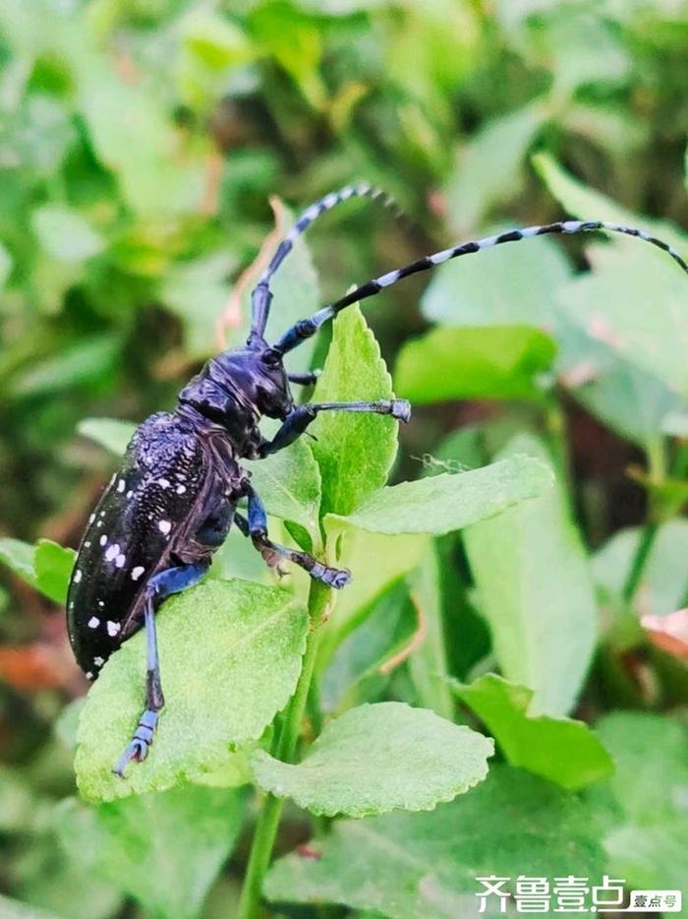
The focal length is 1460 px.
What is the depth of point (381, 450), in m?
0.124
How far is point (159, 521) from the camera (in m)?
0.160
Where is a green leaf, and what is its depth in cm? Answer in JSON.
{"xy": [537, 594], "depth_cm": 14.7}
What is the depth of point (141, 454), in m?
0.160
